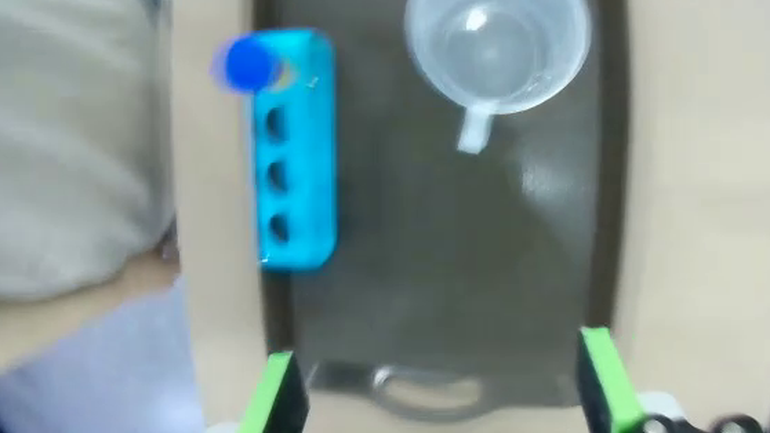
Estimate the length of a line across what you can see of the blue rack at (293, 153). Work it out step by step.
Actual size: about 17.8 cm
Opposite edges: (274, 31), (288, 271)
Apparent size = sqrt((288 - 274)^2 + (271 - 31)^2) = 240 px
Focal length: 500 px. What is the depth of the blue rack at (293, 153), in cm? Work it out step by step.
Depth = focal length * actual size / apparent size = 500 * 17.8 / 240 = 37.1 cm
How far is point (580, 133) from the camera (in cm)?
36.5
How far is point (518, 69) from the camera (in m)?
0.363
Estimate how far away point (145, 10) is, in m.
0.446
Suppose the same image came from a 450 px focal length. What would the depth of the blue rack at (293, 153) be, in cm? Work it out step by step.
Depth = focal length * actual size / apparent size = 450 * 17.8 / 240 = 33.4 cm
